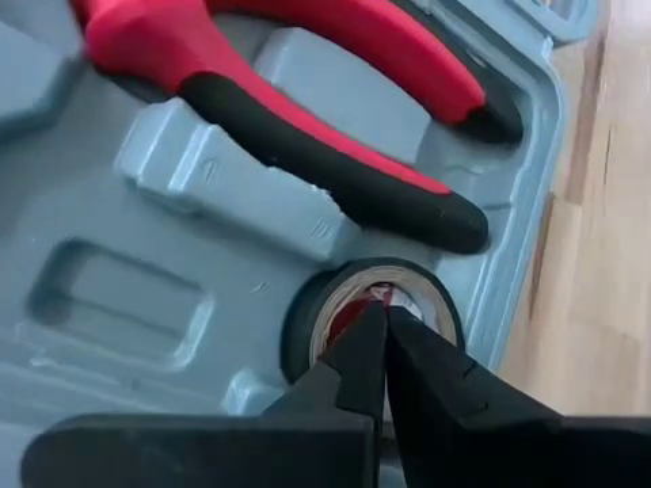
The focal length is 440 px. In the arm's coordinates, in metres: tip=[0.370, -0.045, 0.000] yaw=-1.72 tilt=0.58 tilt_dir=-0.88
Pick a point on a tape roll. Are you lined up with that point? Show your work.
Tape roll: pixel (388, 279)
Where the gripper would land: (370, 323)
Gap right in the image ≈ 0.000 m
Gap up in the image ≈ 0.011 m
Image right, in the arm's axes = (cos(yaw), sin(yaw)) = (cos(-1.72), sin(-1.72)) = (-0.149, -0.989)
Image up, in the arm's axes = (-sin(yaw), cos(yaw)) = (0.989, -0.149)
Move = gap right · image right + gap up · image up = 0.000 · (-0.149, -0.989) + 0.011 · (0.989, -0.149) = (0.011, -0.002) m
Target = tip + move = (0.370, -0.045) + (0.011, -0.002) = (0.381, -0.047) m
Distance to move = √(0.011² + (-0.002)²) = 0.011 m
Lined up (within 0.02 m)? 0.011 < 0.02, so yes
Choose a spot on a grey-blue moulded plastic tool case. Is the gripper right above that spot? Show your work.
Grey-blue moulded plastic tool case: pixel (114, 250)
Where the gripper would land: (370, 323)
Gap right in the image ≈ -0.060 m
Gap up in the image ≈ 0.017 m
Image right, in the arm's axes = (cos(yaw), sin(yaw)) = (cos(-1.72), sin(-1.72)) = (-0.149, -0.989)
Image up, in the arm's axes = (-sin(yaw), cos(yaw)) = (0.989, -0.149)
Move = gap right · image right + gap up · image up = -0.060 · (-0.149, -0.989) + 0.017 · (0.989, -0.149) = (0.026, 0.057) m
Target = tip + move = (0.370, -0.045) + (0.026, 0.057) = (0.396, 0.012) m
Distance to move = √(0.026² + 0.057²) = 0.063 m
Lined up (within 0.02 m)? 0.063 ≥ 0.02, so no
